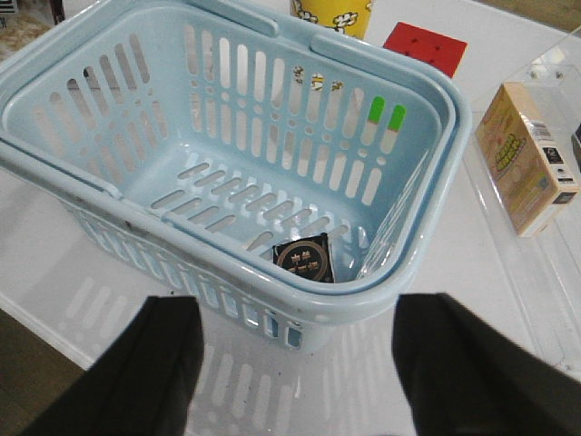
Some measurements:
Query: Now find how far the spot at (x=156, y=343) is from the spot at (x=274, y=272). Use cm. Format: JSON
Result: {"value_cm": 14.9}
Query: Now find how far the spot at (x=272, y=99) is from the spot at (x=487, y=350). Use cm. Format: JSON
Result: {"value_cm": 37.5}
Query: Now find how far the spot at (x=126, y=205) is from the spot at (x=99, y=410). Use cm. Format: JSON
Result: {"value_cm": 19.6}
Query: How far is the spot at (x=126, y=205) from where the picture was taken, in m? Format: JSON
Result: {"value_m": 0.258}
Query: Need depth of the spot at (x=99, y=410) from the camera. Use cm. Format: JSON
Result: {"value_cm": 7.4}
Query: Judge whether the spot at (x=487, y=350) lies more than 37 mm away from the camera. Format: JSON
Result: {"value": true}
